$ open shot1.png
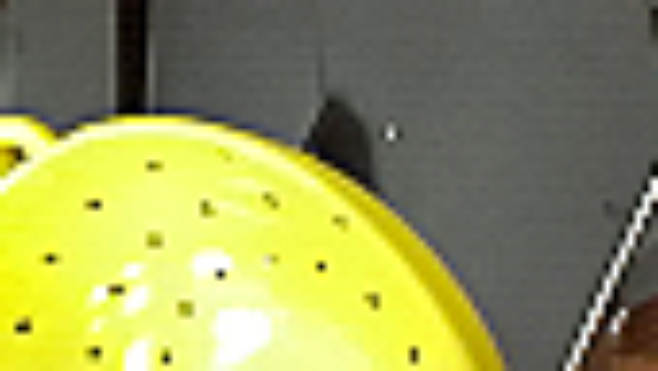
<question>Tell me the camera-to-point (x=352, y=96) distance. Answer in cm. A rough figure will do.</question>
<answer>Its depth is about 48 cm.</answer>
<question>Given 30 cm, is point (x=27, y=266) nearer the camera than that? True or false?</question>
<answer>True.</answer>
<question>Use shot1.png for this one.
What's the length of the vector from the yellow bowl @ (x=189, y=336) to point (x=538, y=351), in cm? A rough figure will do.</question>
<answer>It's about 29 cm.</answer>
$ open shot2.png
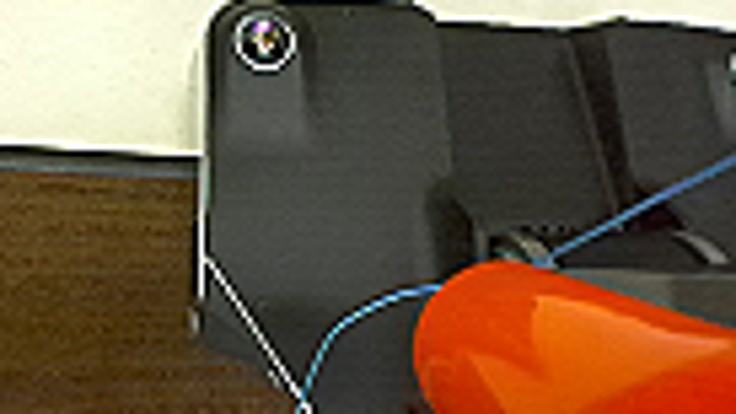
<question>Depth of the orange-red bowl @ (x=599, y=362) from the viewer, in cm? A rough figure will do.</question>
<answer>It's 15 cm away.</answer>
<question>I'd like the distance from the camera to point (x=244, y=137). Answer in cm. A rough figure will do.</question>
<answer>Somewhere near 42 cm.</answer>
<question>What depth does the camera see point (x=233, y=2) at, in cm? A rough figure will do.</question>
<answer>44 cm from the camera.</answer>
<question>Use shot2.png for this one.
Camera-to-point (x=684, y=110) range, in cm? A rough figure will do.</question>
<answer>Maybe 54 cm.</answer>
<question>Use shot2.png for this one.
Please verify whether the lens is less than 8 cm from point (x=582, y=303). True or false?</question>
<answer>False.</answer>
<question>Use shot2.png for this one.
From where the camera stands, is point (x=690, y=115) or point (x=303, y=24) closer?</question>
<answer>Going with point (x=303, y=24).</answer>
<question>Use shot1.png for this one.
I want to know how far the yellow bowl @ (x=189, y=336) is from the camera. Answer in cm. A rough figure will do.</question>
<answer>I'd say 16 cm.</answer>
